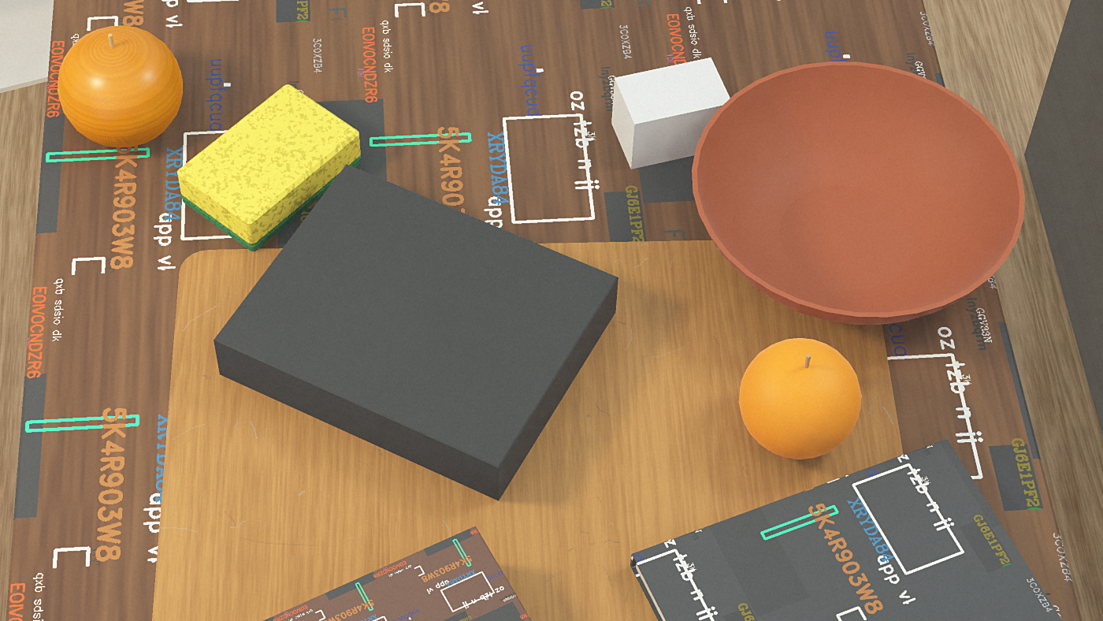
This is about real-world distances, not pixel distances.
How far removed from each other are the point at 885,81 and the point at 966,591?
327mm

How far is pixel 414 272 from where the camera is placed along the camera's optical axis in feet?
3.926

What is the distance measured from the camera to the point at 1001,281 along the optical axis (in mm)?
2129

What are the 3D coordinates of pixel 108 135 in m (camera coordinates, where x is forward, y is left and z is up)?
(1.257, 0.259, 0.102)

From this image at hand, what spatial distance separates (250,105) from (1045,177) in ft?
3.555

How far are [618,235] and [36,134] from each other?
1.122 meters

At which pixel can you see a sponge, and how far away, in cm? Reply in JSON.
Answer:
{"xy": [269, 167], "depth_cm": 124.8}

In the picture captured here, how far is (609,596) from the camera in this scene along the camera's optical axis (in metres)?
1.116

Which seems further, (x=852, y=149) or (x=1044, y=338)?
(x=1044, y=338)

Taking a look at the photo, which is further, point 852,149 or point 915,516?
point 852,149

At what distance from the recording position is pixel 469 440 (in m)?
1.131

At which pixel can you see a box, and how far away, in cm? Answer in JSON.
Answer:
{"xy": [418, 329], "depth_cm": 117.3}

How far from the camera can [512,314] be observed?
1.181 metres

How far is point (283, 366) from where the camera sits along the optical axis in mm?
1157

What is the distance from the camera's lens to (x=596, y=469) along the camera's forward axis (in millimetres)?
1163

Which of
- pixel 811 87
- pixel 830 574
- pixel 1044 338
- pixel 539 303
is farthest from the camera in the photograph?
pixel 1044 338

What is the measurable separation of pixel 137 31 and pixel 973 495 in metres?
0.550

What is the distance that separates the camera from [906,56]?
1351mm

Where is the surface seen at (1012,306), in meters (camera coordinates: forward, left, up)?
(2.111, -0.453, 0.004)
